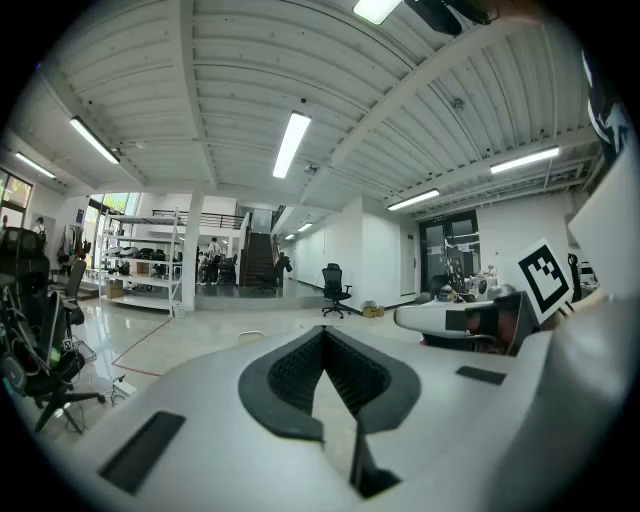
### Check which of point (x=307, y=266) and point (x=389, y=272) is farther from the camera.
point (x=307, y=266)

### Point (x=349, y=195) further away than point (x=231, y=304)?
Yes

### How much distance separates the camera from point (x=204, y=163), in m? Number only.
1.88

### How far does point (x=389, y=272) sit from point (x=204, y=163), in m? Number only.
4.46

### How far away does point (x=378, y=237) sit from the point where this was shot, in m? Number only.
3.48

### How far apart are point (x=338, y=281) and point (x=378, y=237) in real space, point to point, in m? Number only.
1.43

